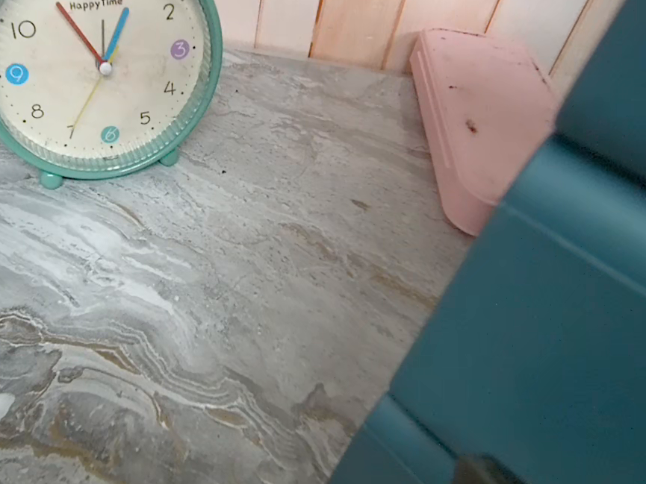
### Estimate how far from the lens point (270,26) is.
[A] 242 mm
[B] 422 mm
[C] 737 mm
[B]

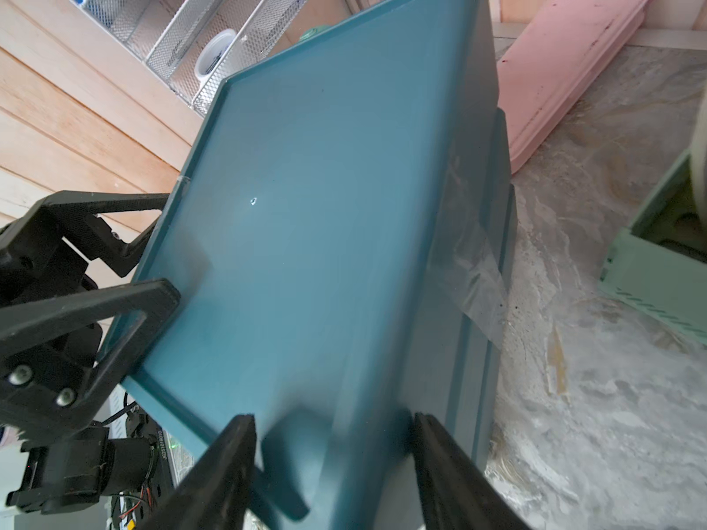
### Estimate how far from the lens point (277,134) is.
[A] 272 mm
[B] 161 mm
[B]

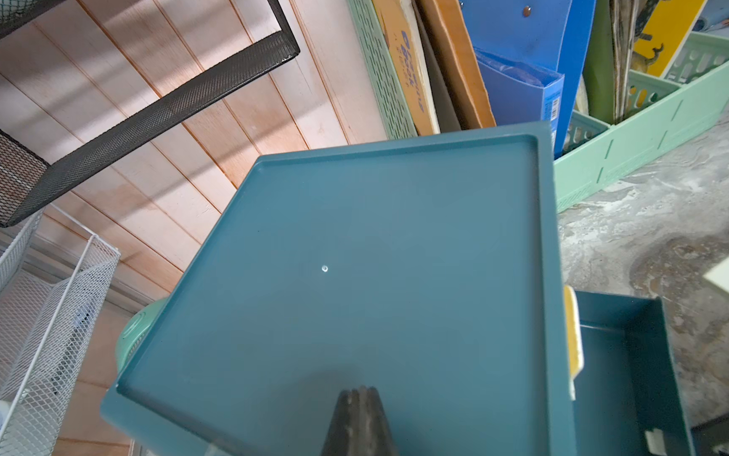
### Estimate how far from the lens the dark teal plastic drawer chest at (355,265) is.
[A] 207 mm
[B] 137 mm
[B]

